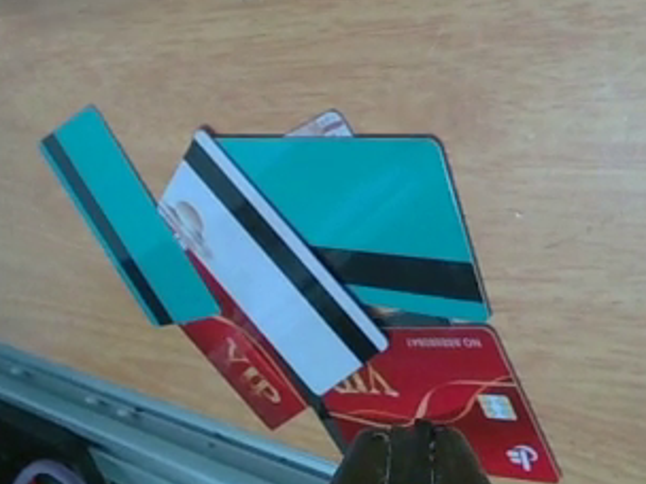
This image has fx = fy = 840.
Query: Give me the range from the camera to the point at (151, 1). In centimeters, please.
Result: The camera is 23.8 cm from the point at (151, 1).
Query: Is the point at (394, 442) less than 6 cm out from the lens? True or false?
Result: false
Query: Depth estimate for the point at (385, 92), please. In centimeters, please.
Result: The camera is 19.9 cm from the point at (385, 92).
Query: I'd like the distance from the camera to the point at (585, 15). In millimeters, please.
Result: Looks like 154 mm.
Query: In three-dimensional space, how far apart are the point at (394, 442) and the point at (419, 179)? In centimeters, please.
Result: About 12.4 cm apart.
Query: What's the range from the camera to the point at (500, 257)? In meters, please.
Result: 0.204 m.
